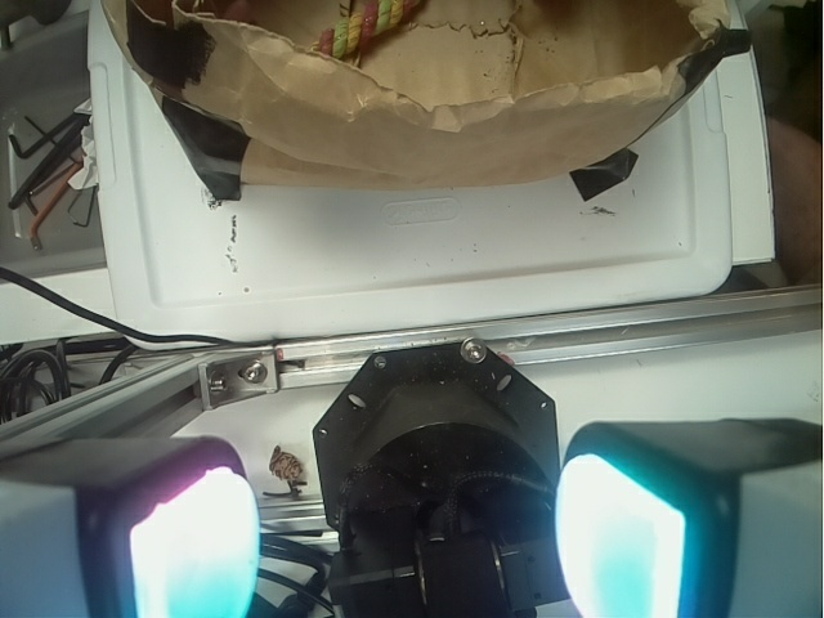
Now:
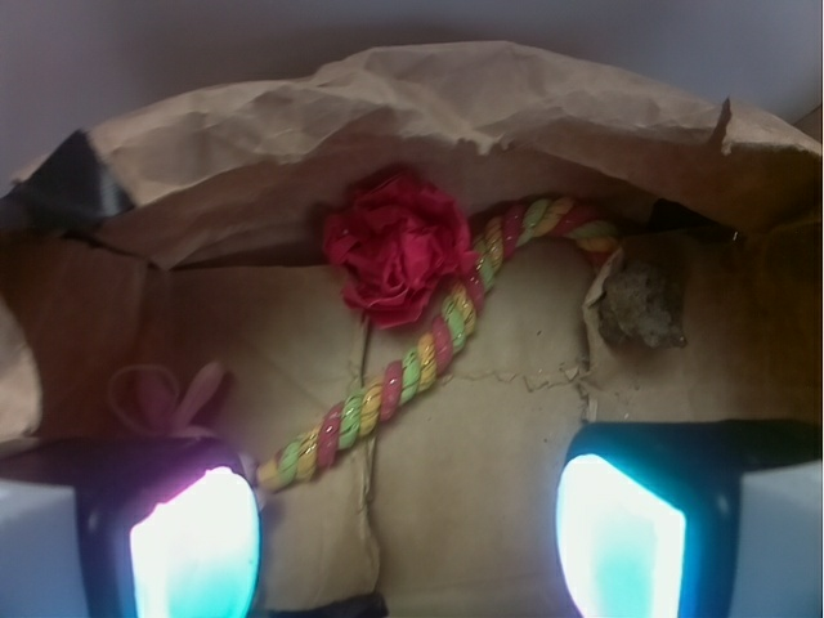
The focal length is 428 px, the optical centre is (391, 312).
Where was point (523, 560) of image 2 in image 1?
[460, 154]
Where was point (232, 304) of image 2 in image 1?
out of view
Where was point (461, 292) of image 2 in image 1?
out of view
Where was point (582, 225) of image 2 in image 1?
out of view
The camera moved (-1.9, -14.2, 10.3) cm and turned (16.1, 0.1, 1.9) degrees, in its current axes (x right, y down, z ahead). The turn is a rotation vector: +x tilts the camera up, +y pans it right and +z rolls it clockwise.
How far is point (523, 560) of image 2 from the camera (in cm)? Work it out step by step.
In image 1: (460, 154)
Lens distortion: too large to triangulate
Depth by eye ≈ 19.5 cm
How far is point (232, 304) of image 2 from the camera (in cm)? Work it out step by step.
In image 1: out of view, so can't triangulate
Depth by eye ≈ 21.9 cm
